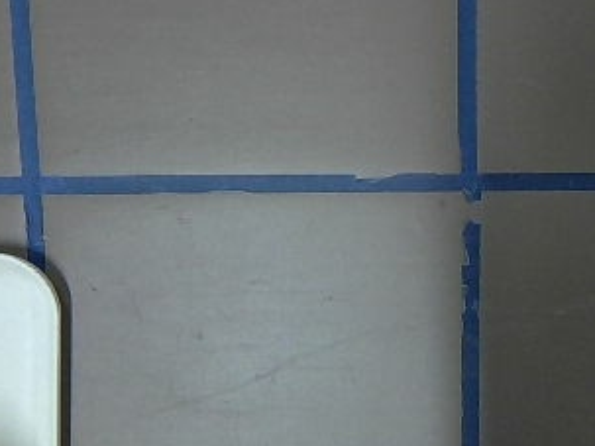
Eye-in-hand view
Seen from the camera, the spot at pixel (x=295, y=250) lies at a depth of 51.6 cm.
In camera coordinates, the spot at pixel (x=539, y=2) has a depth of 47.7 cm.
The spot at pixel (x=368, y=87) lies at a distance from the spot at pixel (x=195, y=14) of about 10.1 cm.
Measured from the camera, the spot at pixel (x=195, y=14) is 50.2 cm away.
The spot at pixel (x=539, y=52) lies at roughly 48.1 cm from the camera.
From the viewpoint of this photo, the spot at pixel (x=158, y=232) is 52.4 cm away.
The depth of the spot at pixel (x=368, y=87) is 49.6 cm.
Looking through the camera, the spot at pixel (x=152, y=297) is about 53.1 cm away.
